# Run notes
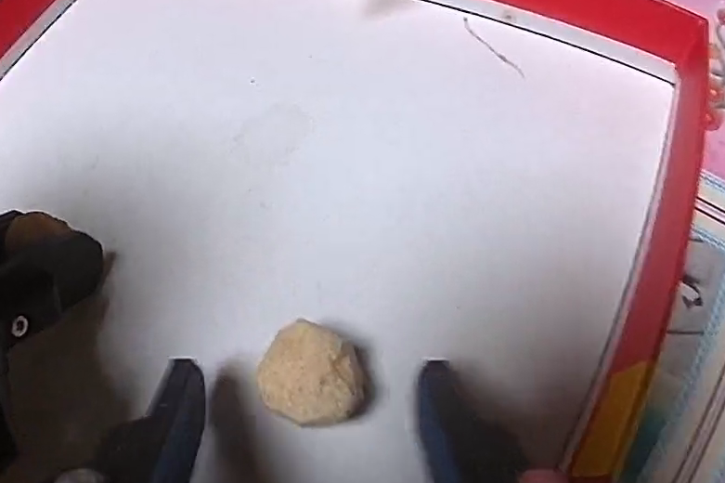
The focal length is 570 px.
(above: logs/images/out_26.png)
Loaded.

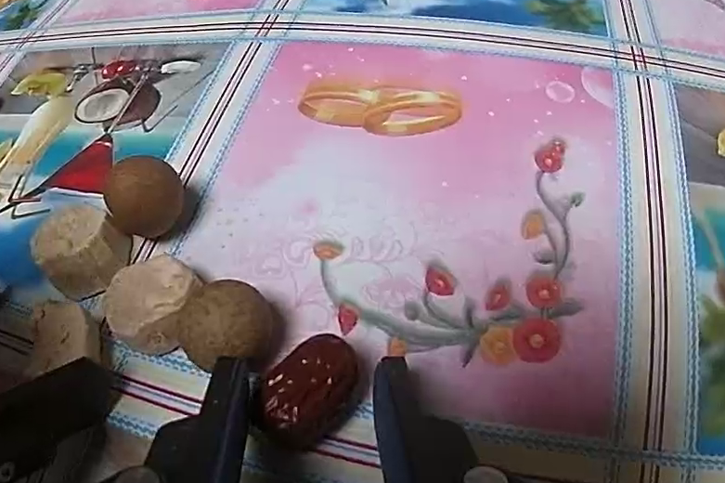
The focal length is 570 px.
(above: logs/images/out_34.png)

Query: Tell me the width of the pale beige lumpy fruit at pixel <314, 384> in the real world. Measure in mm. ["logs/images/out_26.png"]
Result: about 25 mm
